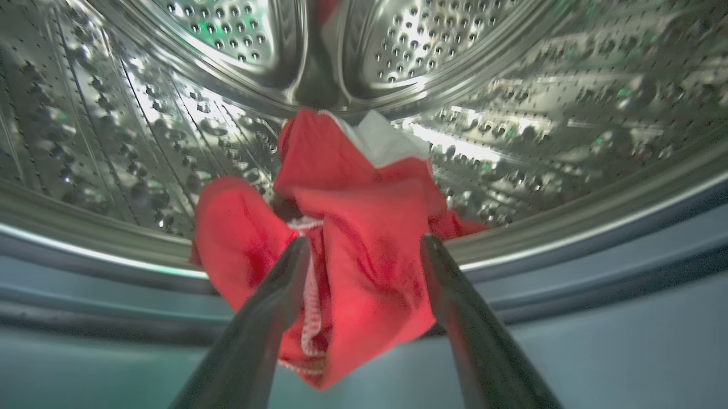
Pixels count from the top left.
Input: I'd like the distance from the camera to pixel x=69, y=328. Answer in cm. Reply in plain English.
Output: Relative to the camera, pixel x=69, y=328 sits at a depth of 11.1 cm.
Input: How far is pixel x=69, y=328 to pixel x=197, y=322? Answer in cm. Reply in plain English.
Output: In the real scene, pixel x=69, y=328 and pixel x=197, y=322 are separated by 5.0 cm, point to point.
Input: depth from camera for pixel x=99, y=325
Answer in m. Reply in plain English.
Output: The camera is separated from pixel x=99, y=325 by 0.117 m.
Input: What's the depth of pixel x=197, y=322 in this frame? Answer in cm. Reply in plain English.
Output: The camera is separated from pixel x=197, y=322 by 13.4 cm.
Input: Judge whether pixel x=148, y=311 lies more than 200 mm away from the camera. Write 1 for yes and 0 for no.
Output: 0
